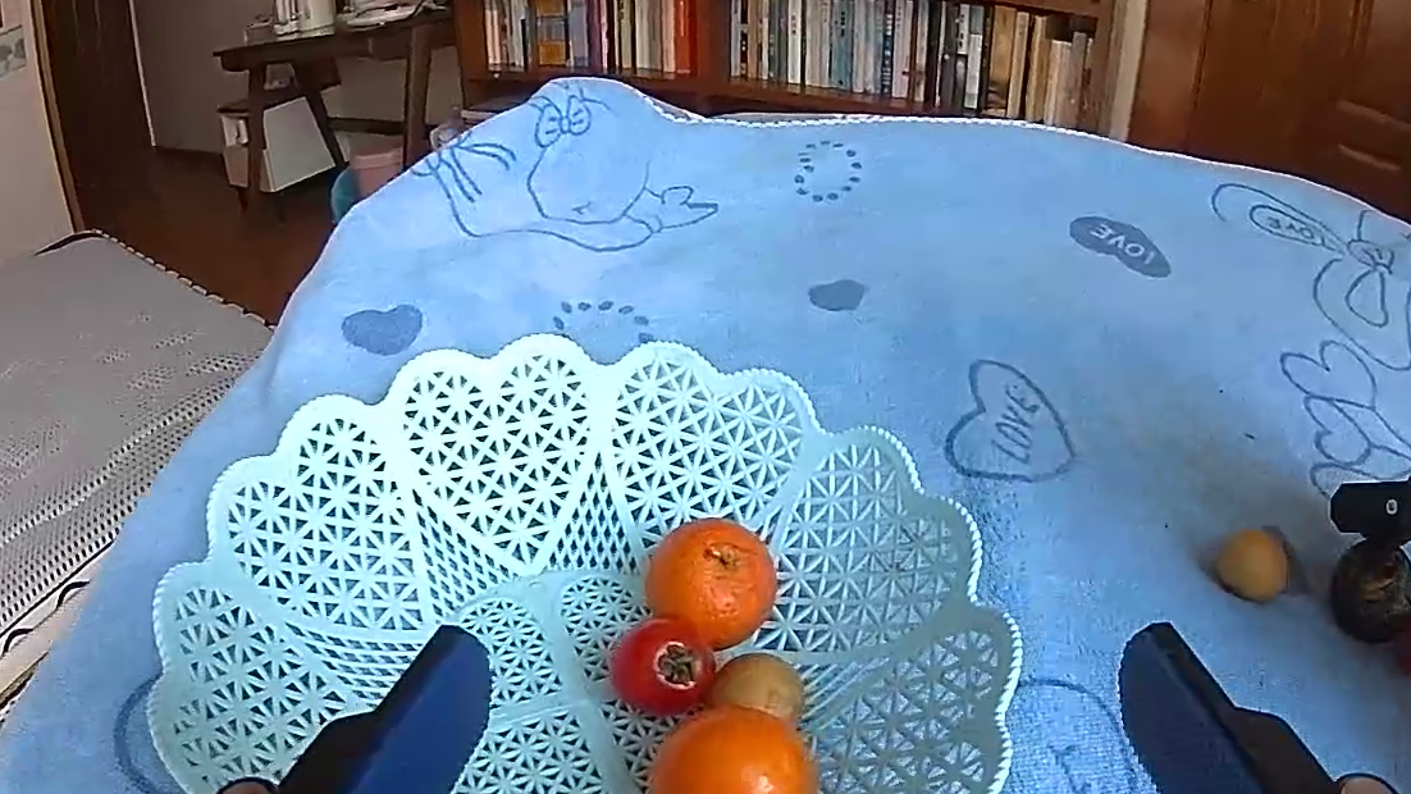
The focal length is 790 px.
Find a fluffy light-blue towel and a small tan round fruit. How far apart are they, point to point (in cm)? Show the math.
Fluffy light-blue towel: pixel (935, 291), depth ≈ 41.6 cm
Small tan round fruit: pixel (758, 683), depth ≈ 19.6 cm
Offset in the image plane ≈ 15.9 cm
Depth offset = 41.6 − 19.6 = 22.0 cm
Straight-line distance = √(offset in the image plane² + depth offset²) = √(15.9² + 22.0²) = 27.1 cm
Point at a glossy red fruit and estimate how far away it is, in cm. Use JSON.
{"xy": [661, 665], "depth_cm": 19.1}
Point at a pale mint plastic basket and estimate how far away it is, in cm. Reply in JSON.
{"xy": [501, 498], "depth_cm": 25.0}
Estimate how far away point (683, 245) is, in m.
0.450
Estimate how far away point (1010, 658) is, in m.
0.177
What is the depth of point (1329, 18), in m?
1.112
